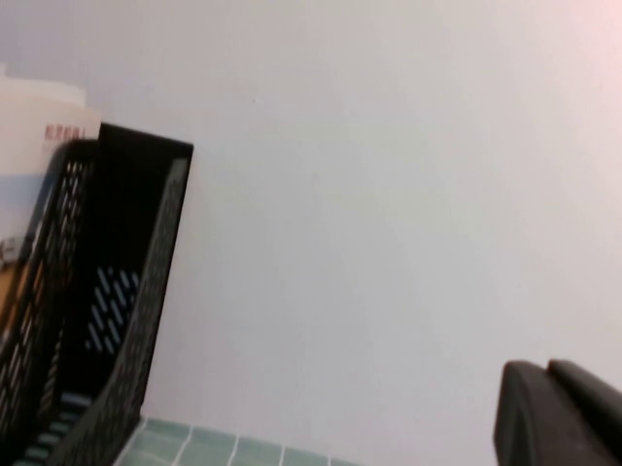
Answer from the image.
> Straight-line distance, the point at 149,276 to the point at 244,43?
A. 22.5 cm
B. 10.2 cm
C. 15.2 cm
A.
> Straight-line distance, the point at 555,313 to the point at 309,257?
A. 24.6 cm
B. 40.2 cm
A.
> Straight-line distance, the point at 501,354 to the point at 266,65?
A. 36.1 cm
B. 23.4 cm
A.
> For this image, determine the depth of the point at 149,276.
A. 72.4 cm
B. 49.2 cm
B.
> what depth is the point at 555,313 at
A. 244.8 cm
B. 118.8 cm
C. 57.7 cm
C.
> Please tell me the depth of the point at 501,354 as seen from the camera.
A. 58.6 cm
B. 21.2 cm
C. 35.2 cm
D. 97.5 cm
A.
